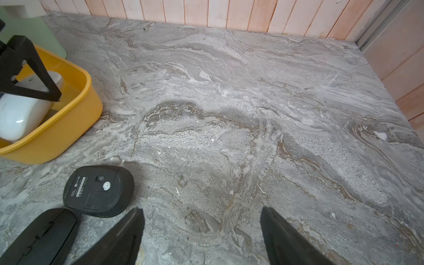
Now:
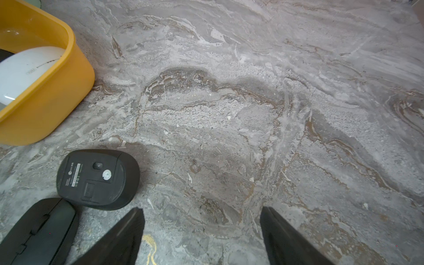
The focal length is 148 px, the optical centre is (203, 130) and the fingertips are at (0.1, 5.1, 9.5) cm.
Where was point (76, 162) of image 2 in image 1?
[82, 175]
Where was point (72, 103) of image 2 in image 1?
[83, 129]
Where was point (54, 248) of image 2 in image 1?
[55, 251]
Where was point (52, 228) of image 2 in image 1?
[54, 234]
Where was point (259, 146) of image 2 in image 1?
[238, 163]
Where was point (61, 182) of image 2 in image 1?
[67, 193]
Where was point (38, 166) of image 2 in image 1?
[48, 182]
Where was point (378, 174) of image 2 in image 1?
[343, 187]
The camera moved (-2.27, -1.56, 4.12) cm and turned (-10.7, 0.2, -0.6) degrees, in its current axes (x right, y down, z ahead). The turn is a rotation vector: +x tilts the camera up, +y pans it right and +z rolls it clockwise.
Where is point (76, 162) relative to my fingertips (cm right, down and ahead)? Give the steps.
Match in image 1: (82, 175)
Lens distortion: small, but non-square pixels can throw off triangulation
Depth: about 16.7 cm
Right of the camera: about -14.3 cm
Down from the camera: about 3.3 cm
From the fingertips = (right, down, depth) - fingertips = (-14.3, 3.3, 16.7) - (0.1, 5.1, 9.5) = (-14.4, -1.8, 7.2) cm
Between the fingers? no
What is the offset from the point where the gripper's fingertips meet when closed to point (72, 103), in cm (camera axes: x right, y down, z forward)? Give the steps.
Match in image 1: (83, 129)
Lens distortion: small
Without the rotation = (83, 129) rotated by (10.7, -0.2, 0.6) degrees = (80, 100)
Disparity in x = 80 - 72 = 8 px, too small to triangulate
Depth: about 20.7 cm
Right of the camera: about -18.2 cm
Down from the camera: about -3.5 cm
From the fingertips = (right, down, depth) - fingertips = (-18.2, -3.5, 20.7) - (0.1, 5.1, 9.5) = (-18.3, -8.6, 11.2) cm
Between the fingers? no
